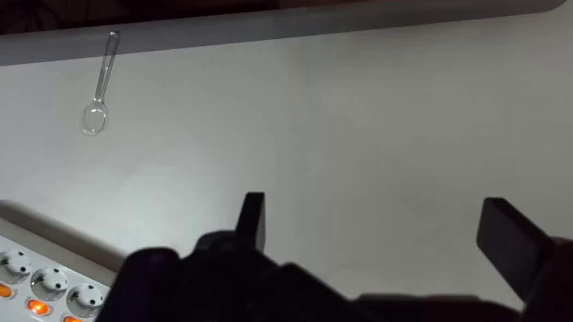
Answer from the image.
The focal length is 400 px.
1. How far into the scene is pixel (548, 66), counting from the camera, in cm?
Approximately 49.2 centimeters.
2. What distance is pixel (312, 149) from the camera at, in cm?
That's 48.7 centimeters.
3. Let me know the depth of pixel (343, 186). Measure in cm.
Roughly 49.6 centimeters.
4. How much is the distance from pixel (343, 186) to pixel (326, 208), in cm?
Straight line: 3.5 centimeters.
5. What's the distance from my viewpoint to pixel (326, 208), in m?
Estimated at 0.499 meters.
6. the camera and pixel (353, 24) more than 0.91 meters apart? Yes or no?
no
